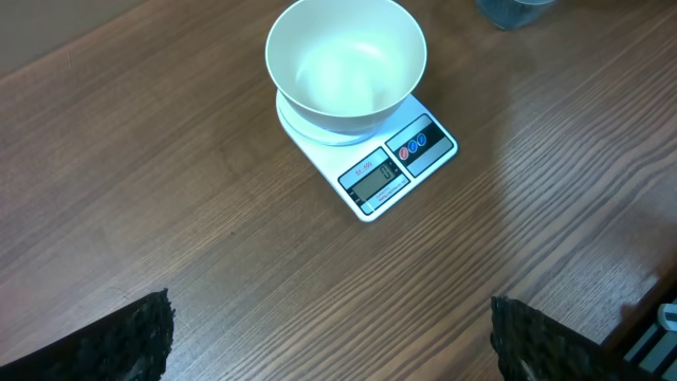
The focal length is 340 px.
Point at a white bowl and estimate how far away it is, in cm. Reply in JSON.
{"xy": [346, 53], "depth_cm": 42.3}
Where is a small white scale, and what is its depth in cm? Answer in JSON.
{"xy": [377, 164], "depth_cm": 39.7}
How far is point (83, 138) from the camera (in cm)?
43.6
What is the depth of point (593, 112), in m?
0.444
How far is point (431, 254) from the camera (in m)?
0.385
